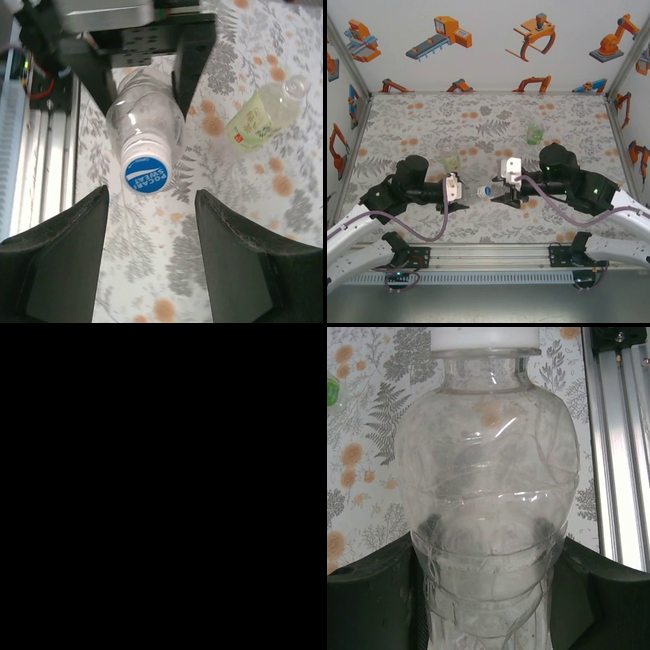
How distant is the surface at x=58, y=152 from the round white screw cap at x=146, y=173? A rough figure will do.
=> 0.34 m
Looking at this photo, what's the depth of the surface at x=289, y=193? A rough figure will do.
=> 0.51 m
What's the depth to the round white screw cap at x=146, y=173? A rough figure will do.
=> 0.15 m
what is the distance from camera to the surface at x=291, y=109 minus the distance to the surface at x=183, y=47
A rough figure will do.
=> 0.16 m
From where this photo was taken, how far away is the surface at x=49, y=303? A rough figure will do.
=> 0.07 m
